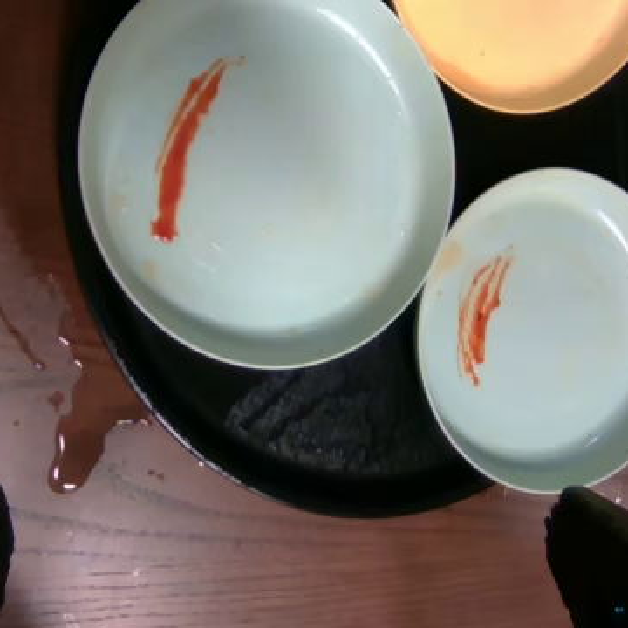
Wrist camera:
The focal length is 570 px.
[INFO] the yellow plate seen at (525, 53) side-to-side offset (centimetres): right by 13.6
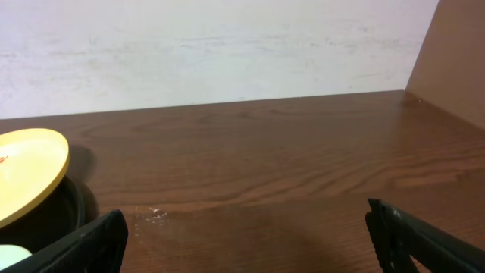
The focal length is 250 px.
[INFO] the yellow plate seen at (34, 148) side-to-side offset (centimetres): left by 33.0
